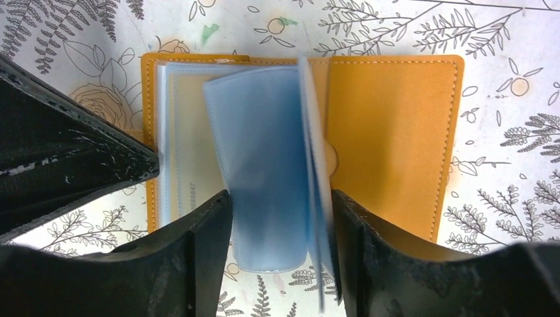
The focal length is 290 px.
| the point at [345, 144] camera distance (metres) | 0.15 |
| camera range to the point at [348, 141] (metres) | 0.15 |
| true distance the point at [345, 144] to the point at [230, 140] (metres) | 0.06 |
